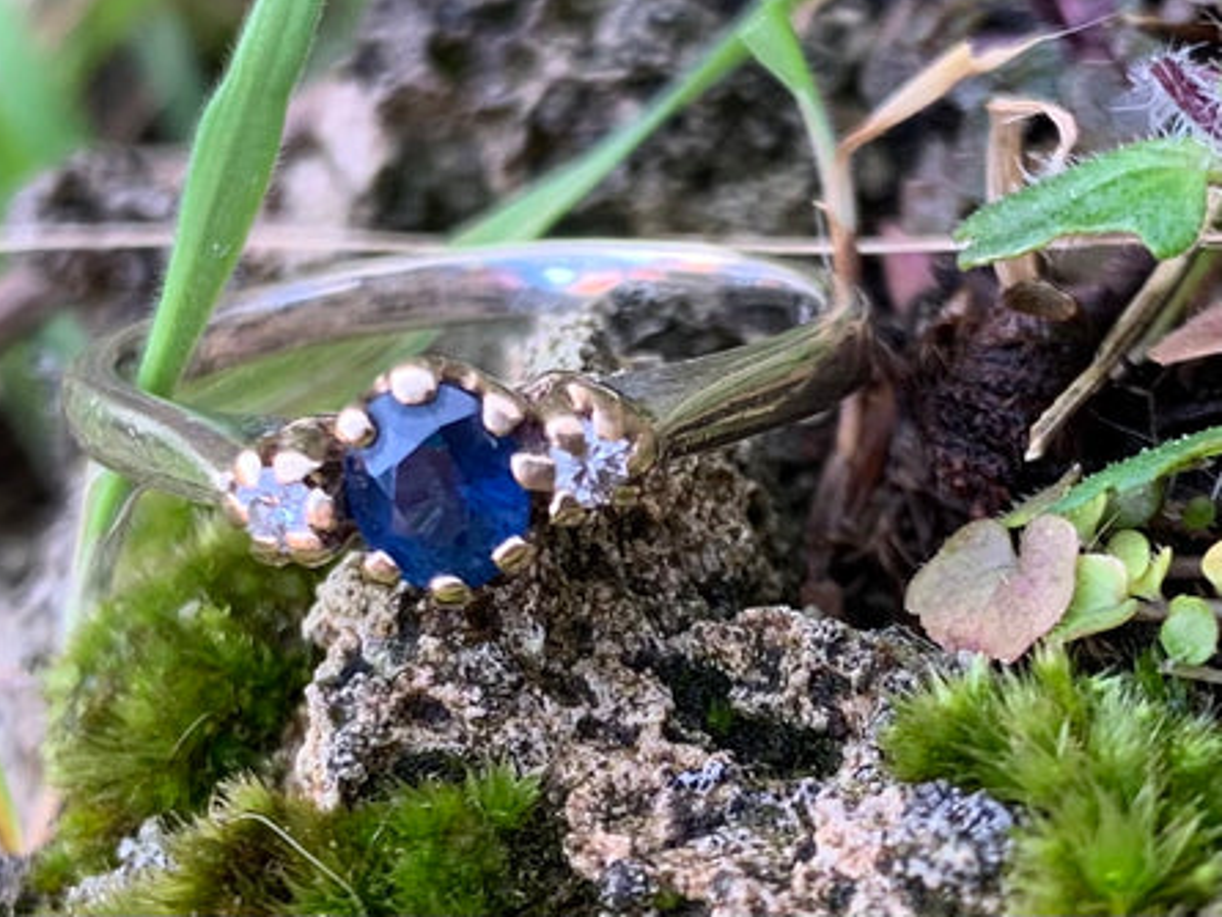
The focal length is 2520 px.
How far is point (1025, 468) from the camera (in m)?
0.061
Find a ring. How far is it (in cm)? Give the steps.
Location: (459, 421)
Edge pixels: (97, 459), (866, 339)
Apparent size = sqrt((866 - 97)^2 + (459 - 339)^2) = 778 px
Physical size ≈ 1.8 cm
Depth = focal length * physical size / apparent size = 2520 * 1.8 / 778 = 5.8 cm
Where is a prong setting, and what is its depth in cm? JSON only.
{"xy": [286, 495], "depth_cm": 5.8}
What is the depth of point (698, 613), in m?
0.060
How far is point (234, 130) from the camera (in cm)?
6.2
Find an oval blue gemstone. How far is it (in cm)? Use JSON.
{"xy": [435, 487], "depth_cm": 5.7}
